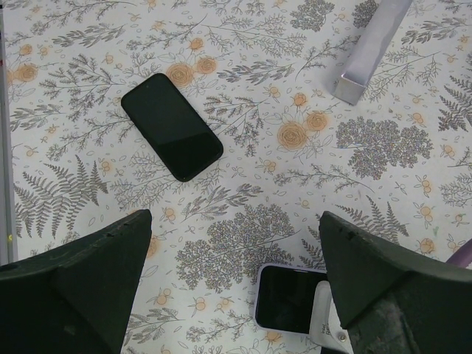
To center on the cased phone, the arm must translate right.
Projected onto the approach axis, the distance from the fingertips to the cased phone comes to 1.2 inches.
